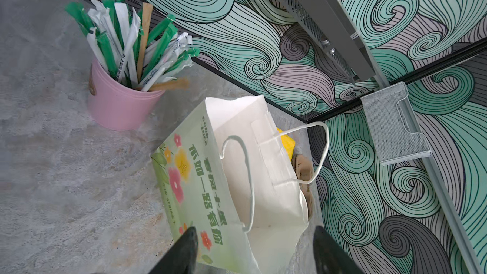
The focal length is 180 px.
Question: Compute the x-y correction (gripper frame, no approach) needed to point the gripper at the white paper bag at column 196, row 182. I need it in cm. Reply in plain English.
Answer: To line the gripper up with the white paper bag at column 196, row 182 in its own frame, it should move 9.1 cm to the left and 10.5 cm down.

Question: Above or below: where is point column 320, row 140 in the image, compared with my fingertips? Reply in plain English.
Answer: Point column 320, row 140 appears above the fingertips in the image.

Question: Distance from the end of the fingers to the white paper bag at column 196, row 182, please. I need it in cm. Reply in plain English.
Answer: The white paper bag at column 196, row 182 is located 20.4 cm from the end effector's fingertips.

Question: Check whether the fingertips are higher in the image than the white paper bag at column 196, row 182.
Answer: No.

